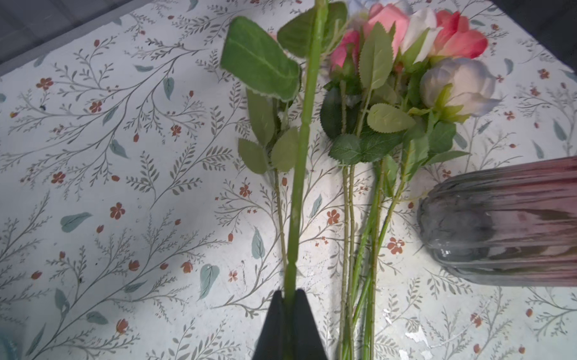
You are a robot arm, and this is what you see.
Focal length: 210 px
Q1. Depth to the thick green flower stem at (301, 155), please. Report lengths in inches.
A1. 3.5 in

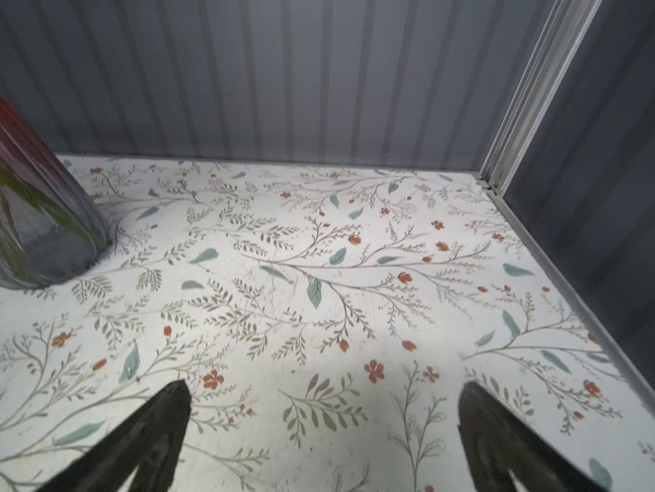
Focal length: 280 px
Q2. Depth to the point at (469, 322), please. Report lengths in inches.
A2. 10.4 in

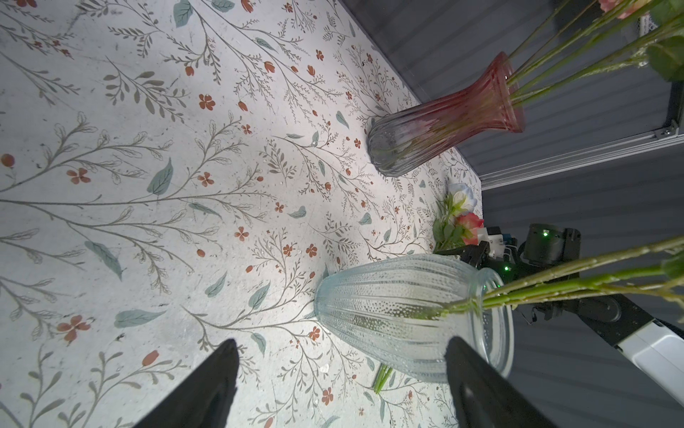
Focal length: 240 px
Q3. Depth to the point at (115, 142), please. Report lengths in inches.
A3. 7.9 in

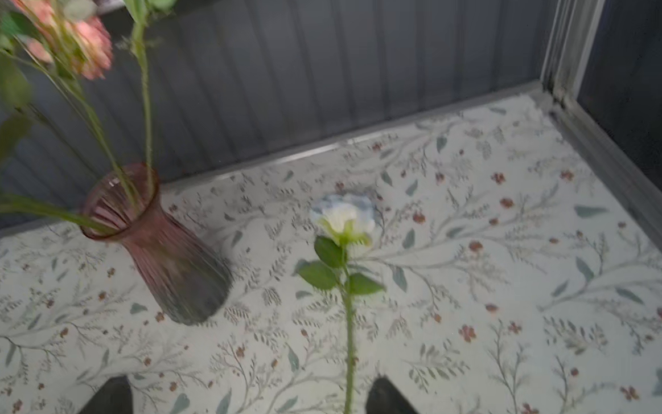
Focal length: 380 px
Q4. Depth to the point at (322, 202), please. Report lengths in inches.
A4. 21.3 in

